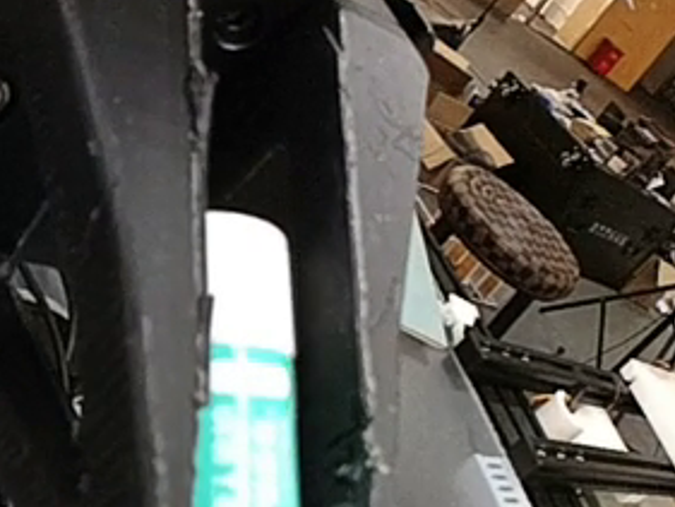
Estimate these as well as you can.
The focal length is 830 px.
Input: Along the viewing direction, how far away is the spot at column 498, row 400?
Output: approx. 72.5cm
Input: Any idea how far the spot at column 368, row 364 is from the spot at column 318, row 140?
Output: approx. 3.0cm
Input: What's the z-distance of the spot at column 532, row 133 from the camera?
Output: approx. 347.9cm
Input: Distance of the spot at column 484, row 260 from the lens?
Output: approx. 144.7cm
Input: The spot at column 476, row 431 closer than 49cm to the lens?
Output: no
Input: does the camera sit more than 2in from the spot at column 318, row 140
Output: yes
